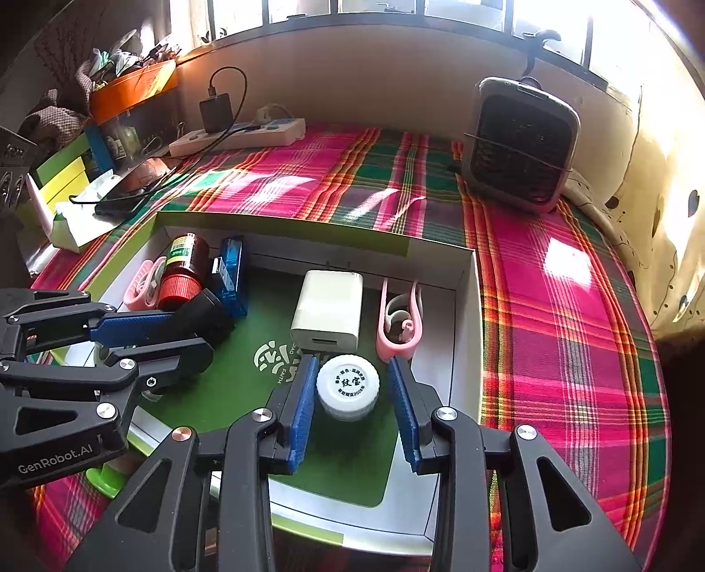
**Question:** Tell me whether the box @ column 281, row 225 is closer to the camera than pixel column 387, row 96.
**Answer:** yes

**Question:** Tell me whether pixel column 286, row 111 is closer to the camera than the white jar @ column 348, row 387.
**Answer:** no

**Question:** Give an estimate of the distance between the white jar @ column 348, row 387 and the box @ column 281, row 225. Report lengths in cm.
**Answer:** 10.5 cm

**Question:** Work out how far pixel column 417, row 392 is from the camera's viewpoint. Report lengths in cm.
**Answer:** 8.8 cm

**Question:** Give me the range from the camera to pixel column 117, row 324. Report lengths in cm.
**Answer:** 10.0 cm

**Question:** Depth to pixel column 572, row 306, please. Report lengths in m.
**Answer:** 0.158 m

